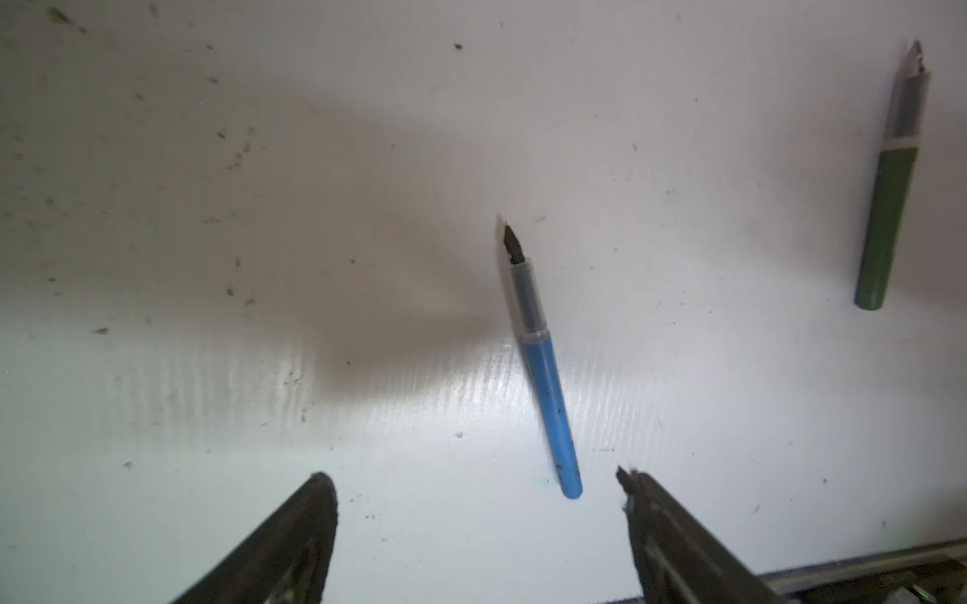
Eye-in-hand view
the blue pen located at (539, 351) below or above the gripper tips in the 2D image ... above
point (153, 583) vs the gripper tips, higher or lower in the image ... lower
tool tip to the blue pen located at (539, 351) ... 0.06 meters
